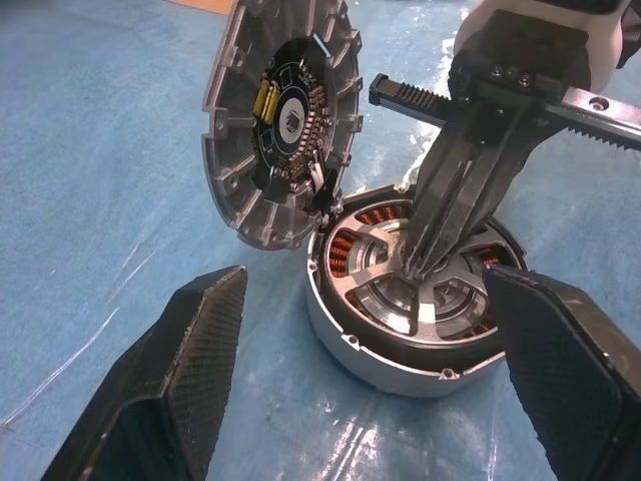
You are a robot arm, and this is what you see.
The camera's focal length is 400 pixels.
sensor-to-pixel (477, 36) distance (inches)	5.9
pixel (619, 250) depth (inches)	8.6
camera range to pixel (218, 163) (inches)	4.2
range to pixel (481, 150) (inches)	5.8
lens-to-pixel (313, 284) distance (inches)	6.0
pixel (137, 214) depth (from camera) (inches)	8.2
